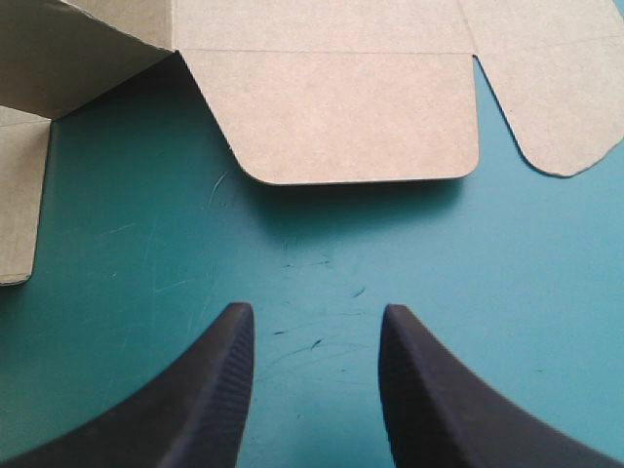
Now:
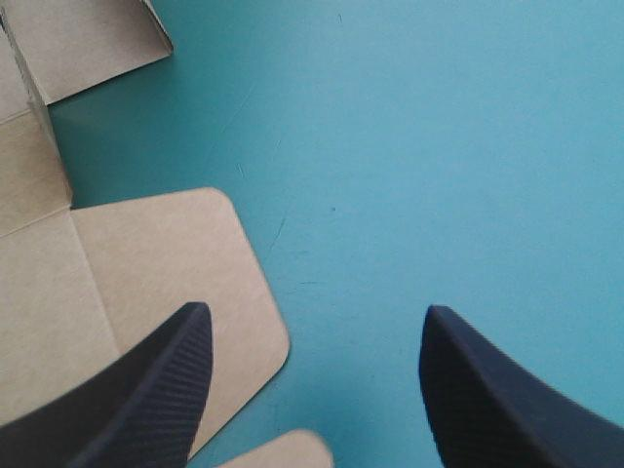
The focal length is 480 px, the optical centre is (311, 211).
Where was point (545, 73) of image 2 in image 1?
out of view
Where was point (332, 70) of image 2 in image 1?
out of view
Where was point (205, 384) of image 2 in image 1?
on the gripper
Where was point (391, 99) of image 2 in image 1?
out of view
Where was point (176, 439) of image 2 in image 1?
on the gripper
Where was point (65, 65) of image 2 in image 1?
out of view
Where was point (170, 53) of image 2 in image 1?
out of view
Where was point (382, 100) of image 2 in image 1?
out of view
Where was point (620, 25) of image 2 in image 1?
out of view
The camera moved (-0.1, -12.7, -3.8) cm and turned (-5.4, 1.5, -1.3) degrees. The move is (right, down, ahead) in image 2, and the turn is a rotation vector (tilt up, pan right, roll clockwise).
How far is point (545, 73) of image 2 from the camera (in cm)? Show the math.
Match in image 1: out of view, so can't triangulate
Estimated depth ≈ 37.4 cm
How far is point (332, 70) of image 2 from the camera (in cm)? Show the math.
Match in image 1: out of view, so can't triangulate
Estimated depth ≈ 38.1 cm
